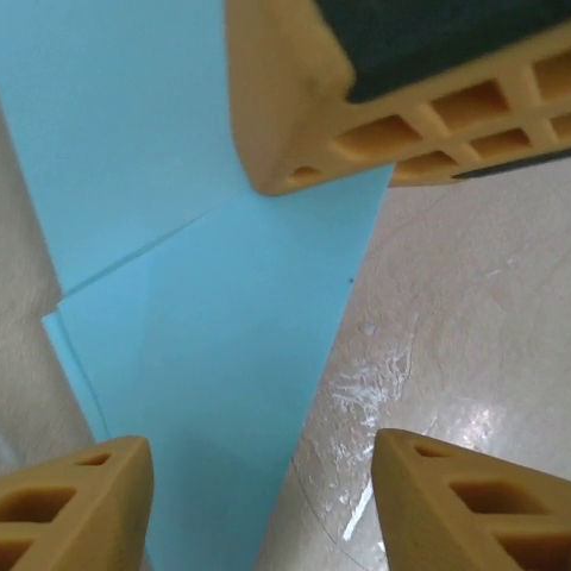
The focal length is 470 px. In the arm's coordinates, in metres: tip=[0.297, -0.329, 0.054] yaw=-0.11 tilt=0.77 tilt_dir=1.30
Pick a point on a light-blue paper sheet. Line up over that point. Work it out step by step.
Light-blue paper sheet: at (129, 88)
Where the gripper would land: (238, 444)
Gap right in the picture ≈ -0.036 m
Gap up in the picture ≈ 0.102 m
Picture right, in the arm's axes = (cos(yaw), sin(yaw)) = (cos(-0.11), sin(-0.11)) = (0.994, -0.110)
Picture up, in the arm's axes = (-sin(yaw), cos(yaw)) = (0.110, 0.994)
Move = gap right × picture right + gap up × picture up = -0.036 × (0.994, -0.110) + 0.102 × (0.110, 0.994) = (-0.025, 0.105) m
New position = tip + move = (0.297, -0.329) + (-0.025, 0.105) = (0.272, -0.224) m
Distance to move = √((-0.025)² + 0.105²) = 0.108 m
Lined up already (within 0.02 m)? 0.108 ≥ 0.02, so no
